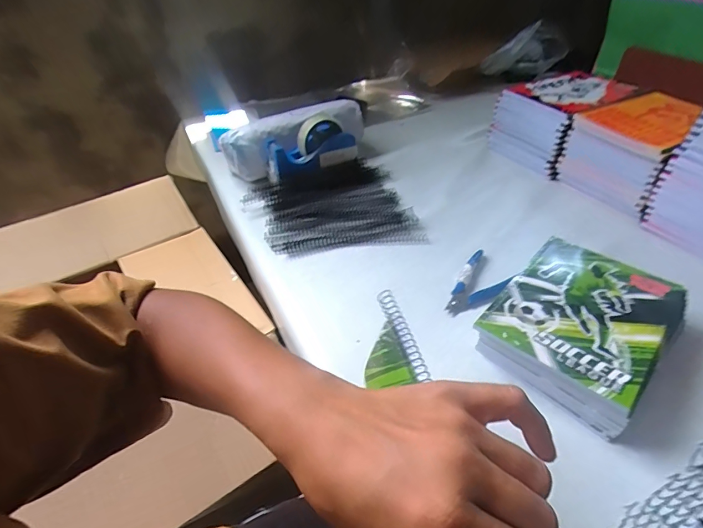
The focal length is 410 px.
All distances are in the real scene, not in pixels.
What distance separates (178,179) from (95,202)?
0.33m

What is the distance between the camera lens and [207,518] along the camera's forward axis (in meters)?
0.51

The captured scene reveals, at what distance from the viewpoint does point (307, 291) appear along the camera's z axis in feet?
1.81

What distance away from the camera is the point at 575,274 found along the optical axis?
0.47m

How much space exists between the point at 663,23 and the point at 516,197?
1.525 ft

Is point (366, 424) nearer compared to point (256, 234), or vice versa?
point (366, 424)

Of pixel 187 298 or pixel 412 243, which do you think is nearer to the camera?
pixel 187 298

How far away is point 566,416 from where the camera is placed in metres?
0.41

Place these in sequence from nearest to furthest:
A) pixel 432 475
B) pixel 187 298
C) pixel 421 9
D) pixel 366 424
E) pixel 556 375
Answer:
pixel 432 475
pixel 366 424
pixel 187 298
pixel 556 375
pixel 421 9

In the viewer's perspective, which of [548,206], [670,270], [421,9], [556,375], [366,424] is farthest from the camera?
[421,9]

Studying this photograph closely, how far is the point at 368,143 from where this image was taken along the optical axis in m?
0.82

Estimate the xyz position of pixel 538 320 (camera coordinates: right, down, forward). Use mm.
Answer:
(193, 59, 426)

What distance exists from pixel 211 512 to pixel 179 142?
86.6 centimetres

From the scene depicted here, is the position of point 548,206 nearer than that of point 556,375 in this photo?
No

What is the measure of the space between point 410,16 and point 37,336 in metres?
1.38

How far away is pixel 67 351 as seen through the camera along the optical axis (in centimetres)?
22.6

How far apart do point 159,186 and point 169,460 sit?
0.58 m

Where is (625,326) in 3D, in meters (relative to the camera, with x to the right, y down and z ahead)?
(0.278, 0.063, 0.418)

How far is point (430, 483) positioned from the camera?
0.15m

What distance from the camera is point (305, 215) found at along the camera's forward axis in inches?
26.13

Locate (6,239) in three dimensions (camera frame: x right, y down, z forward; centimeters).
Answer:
(-67.0, -4.7, 79.9)

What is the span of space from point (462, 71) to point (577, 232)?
1.882ft

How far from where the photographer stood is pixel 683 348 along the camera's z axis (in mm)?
446
